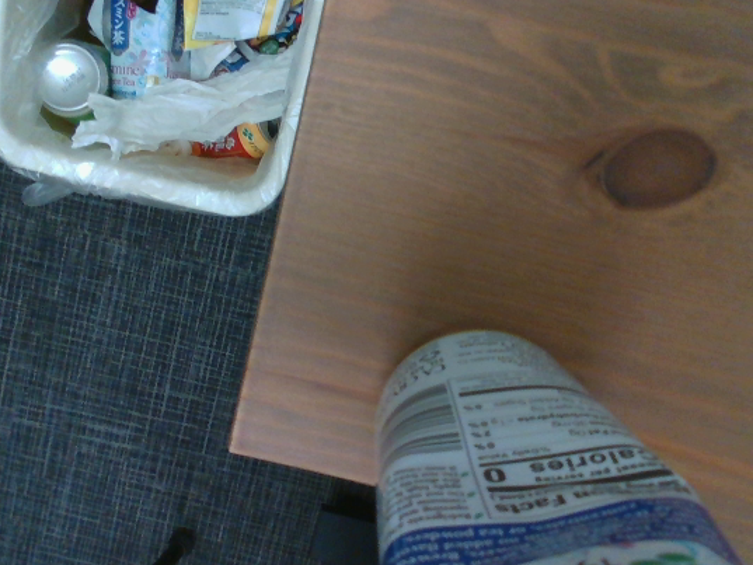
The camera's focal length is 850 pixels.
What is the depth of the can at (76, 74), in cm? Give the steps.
Real size ≈ 5.7 cm
Opposite edges: (63, 117), (87, 43)
Size in pixels = √((87 - 63)² + (117 - 43)²) = 78 px
Depth = focal length × real size / size in pixels = 850 × 5.7 / 78 = 62.1 cm
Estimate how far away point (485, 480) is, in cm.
15.5
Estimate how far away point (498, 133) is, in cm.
22.4
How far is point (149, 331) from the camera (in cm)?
100.9
